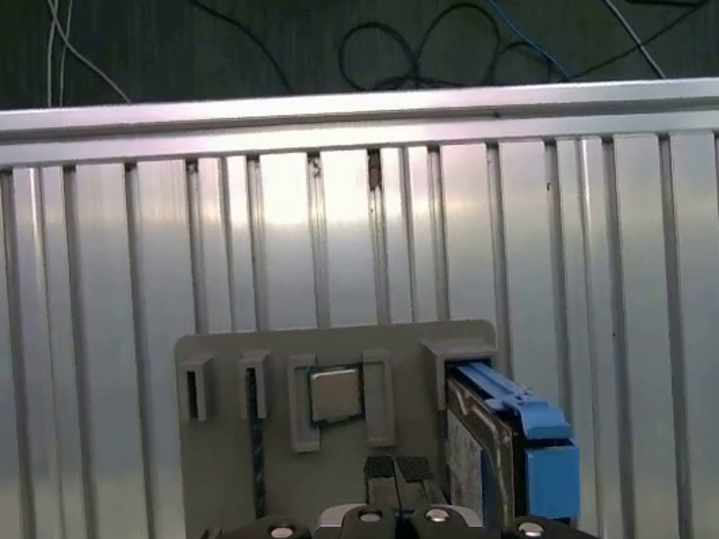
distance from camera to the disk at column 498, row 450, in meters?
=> Approximately 0.216 meters.
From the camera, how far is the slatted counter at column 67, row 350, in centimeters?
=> Approximately 34.7 centimeters.
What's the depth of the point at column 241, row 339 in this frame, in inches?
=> Approximately 13.5 inches.
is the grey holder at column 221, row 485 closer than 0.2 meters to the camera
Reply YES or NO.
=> NO.
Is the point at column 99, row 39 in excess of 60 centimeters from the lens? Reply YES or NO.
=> YES.
